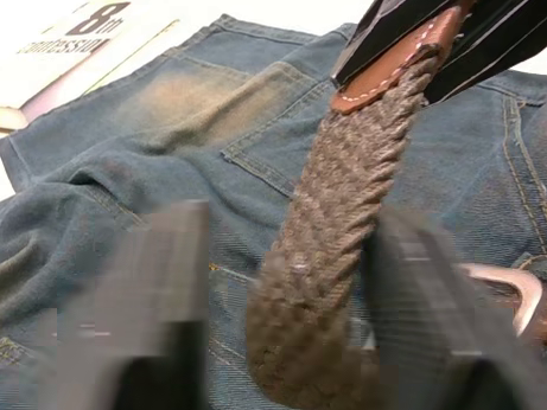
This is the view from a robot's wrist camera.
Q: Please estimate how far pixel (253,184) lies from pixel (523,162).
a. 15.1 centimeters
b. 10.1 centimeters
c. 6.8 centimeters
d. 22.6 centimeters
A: a.
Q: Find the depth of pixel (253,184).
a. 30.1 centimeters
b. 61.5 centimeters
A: a.
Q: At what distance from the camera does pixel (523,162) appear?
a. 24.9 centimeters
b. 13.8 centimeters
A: a.
